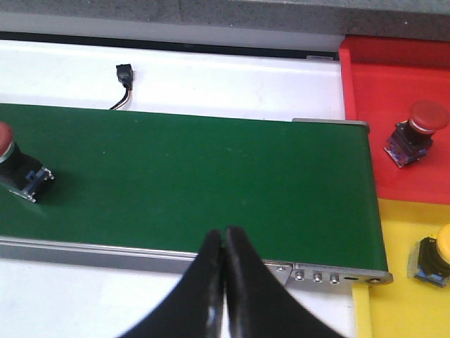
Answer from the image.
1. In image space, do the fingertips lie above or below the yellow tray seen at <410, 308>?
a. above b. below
a.
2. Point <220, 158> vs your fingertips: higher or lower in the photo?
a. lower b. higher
b.
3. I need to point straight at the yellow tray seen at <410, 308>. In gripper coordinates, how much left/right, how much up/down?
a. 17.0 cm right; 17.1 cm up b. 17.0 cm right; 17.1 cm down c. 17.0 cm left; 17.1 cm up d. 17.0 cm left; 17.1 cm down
b.
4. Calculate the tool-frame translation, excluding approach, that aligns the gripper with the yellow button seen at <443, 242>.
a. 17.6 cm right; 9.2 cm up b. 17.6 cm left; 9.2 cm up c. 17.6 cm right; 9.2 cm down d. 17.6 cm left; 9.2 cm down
c.
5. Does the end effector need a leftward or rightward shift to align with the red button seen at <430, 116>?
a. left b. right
b.
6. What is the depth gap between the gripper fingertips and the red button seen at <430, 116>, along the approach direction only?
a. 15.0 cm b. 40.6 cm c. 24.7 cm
c.
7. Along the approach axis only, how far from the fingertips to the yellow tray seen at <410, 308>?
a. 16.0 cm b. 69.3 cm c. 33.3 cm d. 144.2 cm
a.
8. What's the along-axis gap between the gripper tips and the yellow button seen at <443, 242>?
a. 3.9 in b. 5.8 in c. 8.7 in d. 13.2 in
b.
